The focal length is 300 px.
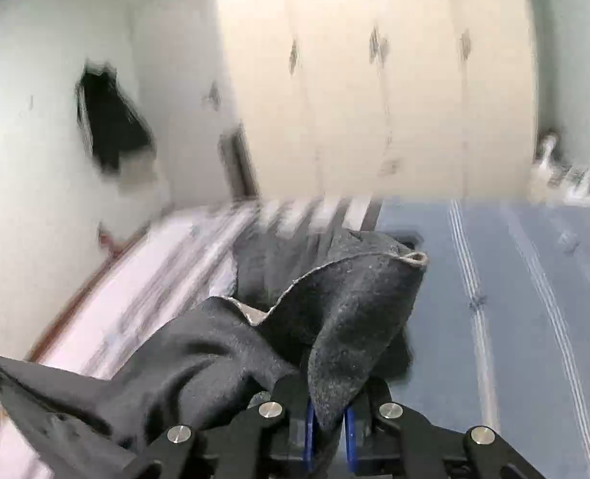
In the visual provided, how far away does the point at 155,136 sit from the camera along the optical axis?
2.398m

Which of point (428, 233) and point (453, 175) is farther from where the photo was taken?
point (453, 175)

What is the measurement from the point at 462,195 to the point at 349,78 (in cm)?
81.1

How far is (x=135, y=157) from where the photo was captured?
228.2cm

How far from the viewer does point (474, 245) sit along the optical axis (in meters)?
0.659

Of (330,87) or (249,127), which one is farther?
(249,127)

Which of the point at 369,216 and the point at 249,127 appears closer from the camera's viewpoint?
the point at 369,216

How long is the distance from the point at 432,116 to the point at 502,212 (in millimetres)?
666

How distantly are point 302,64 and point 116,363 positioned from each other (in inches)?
55.60

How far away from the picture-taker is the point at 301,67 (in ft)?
4.207

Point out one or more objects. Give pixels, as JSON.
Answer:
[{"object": "dark grey garment", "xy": [215, 355]}]

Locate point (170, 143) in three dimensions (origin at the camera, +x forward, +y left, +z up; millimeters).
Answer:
(2389, 1116, 870)

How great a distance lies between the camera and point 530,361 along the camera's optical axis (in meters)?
0.358

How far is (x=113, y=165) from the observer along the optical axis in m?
1.960

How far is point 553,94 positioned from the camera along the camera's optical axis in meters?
1.170

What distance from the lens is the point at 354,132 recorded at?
1.380m

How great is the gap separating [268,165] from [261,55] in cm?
62.3

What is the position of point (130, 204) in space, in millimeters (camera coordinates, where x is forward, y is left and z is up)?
(2271, 1426, 338)
